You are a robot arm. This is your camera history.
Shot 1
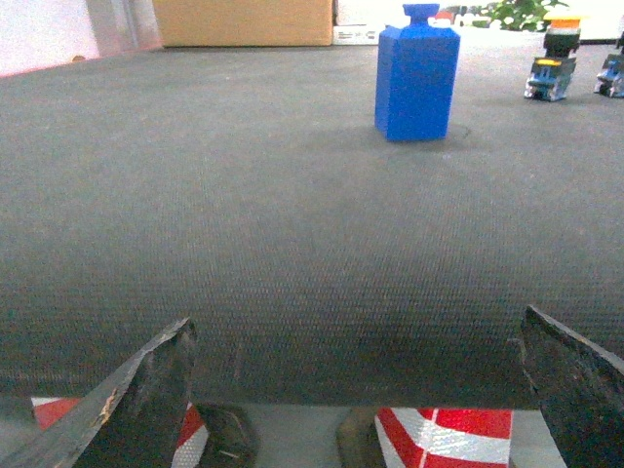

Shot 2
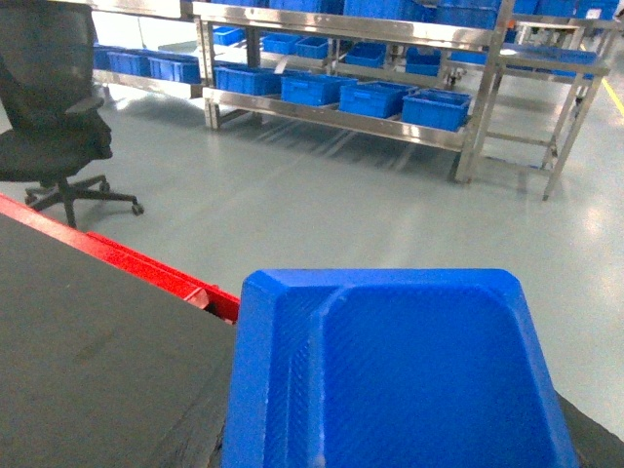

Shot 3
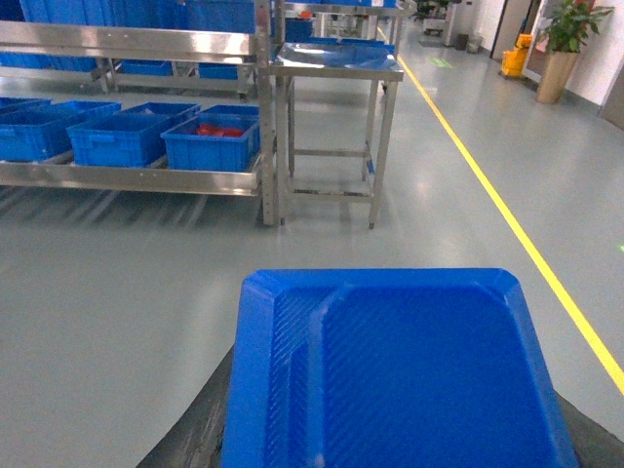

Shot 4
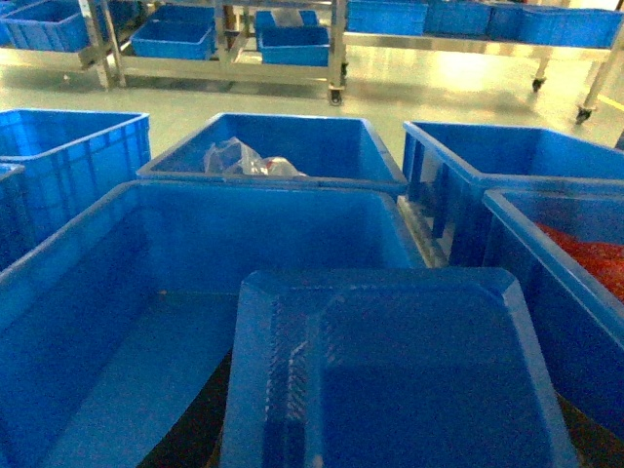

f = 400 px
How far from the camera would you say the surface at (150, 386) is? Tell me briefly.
The surface at (150, 386) sits about 39.8 cm away.
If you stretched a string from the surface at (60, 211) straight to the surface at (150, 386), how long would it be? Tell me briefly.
approx 37.2 cm
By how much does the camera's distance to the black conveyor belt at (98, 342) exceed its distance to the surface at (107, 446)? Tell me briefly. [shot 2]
8.8 cm behind.
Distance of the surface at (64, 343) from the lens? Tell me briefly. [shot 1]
It's about 16.6 cm away.
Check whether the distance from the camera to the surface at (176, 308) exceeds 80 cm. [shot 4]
no
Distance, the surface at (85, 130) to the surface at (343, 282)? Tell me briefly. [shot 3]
roughly 193.3 cm
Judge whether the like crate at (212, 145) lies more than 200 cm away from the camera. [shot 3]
no
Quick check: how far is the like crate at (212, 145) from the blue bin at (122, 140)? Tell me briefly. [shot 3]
About 39.9 cm, straight-line.
